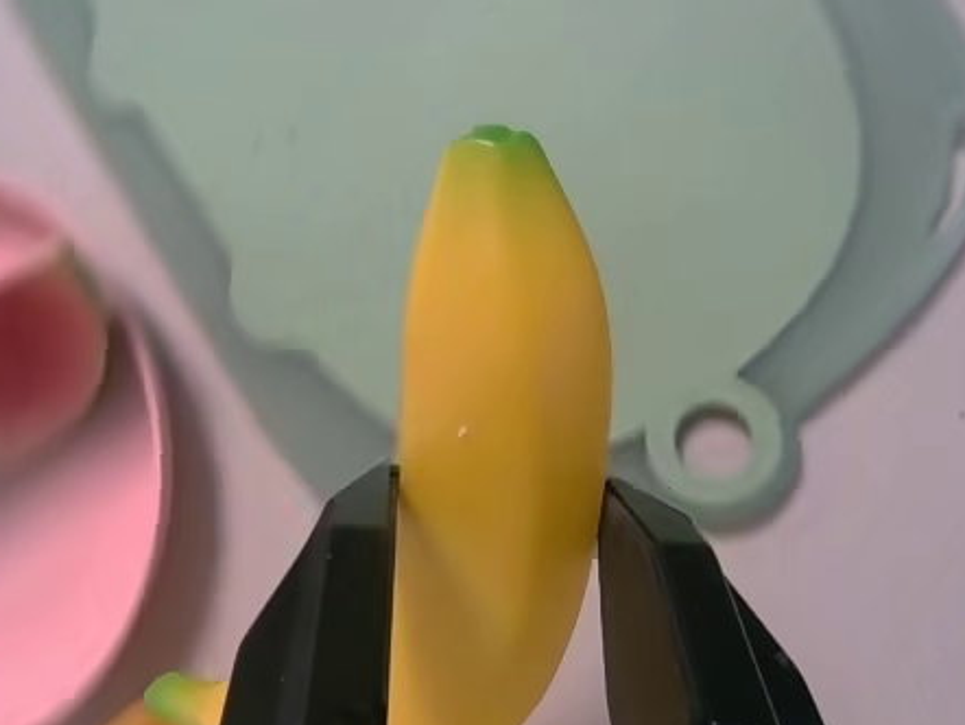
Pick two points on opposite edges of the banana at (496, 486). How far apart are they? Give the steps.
True span ≈ 2.9 cm
Edge pixels: (398, 482), (600, 491)
Span in the image = sqrt((600 - 398)^2 + (491 - 482)^2) = 202 px
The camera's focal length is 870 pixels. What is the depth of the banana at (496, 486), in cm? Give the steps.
Distance from the camera = focal length * true span / span in the image = 870 * 2.9 / 202 = 12.5 cm
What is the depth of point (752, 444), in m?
0.226
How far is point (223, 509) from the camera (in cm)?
28.2
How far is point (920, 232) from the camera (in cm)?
21.4
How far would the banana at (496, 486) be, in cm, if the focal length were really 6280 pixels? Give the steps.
Distance from the camera = focal length * true span / span in the image = 6280 * 2.9 / 202 = 90.2 cm
